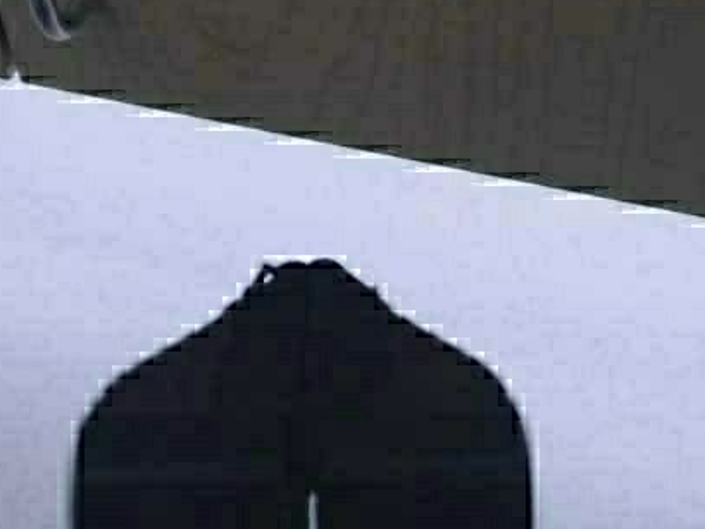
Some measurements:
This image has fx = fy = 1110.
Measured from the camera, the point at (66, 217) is 709mm away.
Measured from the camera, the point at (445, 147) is 334mm away.
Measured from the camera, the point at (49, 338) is 653mm away.
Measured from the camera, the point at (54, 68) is 341mm away.
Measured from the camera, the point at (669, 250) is 695mm away.
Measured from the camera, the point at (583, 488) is 598mm away.
